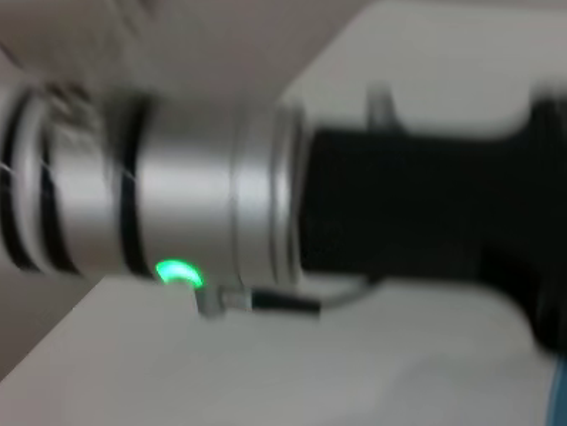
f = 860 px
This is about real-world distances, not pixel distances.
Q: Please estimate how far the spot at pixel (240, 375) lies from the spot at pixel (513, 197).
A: Estimated: 29.9 cm.
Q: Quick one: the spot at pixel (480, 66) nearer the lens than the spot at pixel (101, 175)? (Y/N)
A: N
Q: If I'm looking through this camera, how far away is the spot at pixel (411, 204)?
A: The camera is 27.2 cm from the spot at pixel (411, 204).
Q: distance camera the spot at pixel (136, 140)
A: It's 27.9 cm away.
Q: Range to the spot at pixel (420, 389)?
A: Roughly 44.0 cm from the viewpoint.
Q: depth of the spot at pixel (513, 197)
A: It's 27.0 cm away.
